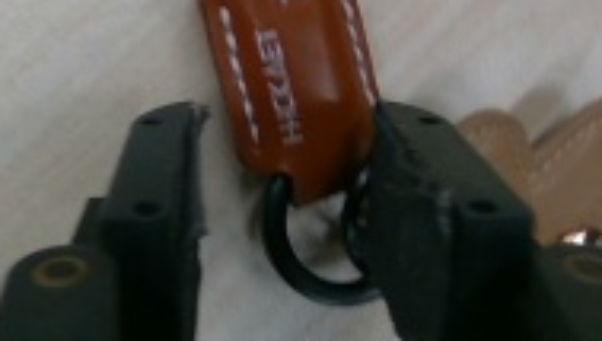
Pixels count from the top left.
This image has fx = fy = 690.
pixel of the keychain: (288, 68)
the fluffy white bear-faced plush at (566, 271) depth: no fluffy white bear-faced plush in this image
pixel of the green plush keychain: green plush keychain not visible
